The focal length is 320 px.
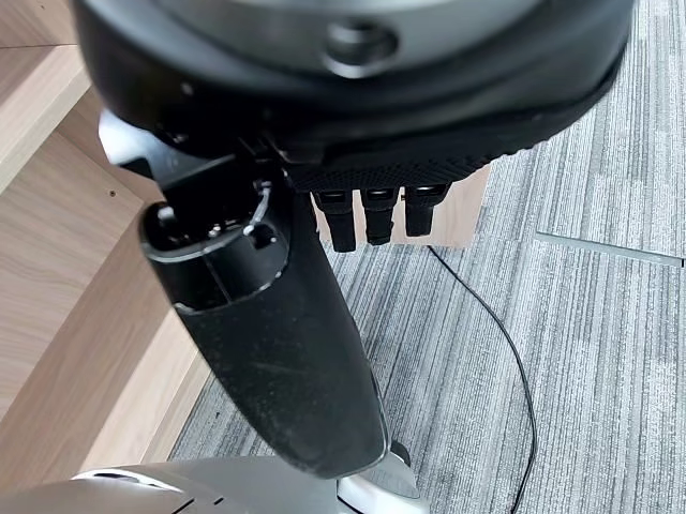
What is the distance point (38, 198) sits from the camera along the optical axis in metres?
0.585

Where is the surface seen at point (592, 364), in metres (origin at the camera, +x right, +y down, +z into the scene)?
(0.389, 0.152, 0.505)

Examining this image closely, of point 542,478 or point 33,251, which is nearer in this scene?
point 542,478

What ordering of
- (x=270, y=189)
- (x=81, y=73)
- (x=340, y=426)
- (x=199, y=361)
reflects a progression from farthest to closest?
(x=199, y=361) → (x=81, y=73) → (x=340, y=426) → (x=270, y=189)

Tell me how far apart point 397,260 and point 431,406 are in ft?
0.887

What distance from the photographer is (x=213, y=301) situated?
0.071 metres

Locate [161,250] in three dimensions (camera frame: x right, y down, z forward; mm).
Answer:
(-36, -3, 66)

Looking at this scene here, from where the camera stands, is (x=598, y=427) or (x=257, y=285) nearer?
(x=257, y=285)

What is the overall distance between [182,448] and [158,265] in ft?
2.105

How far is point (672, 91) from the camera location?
26.96 inches

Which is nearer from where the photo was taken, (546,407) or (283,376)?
(283,376)

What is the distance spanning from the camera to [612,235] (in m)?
0.585

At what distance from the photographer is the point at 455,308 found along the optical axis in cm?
58.6

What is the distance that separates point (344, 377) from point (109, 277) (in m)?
0.762

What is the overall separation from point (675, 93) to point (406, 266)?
688 millimetres

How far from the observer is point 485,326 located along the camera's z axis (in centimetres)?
56.2

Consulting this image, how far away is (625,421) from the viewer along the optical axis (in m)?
0.466

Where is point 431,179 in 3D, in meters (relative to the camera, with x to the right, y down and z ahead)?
(0.020, -0.020, 0.073)

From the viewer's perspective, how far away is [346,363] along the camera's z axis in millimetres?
93

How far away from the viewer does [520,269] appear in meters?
0.592

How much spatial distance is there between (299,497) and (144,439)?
48.7cm

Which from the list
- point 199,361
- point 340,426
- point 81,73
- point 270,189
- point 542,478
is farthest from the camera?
point 199,361

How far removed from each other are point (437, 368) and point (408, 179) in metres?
0.532
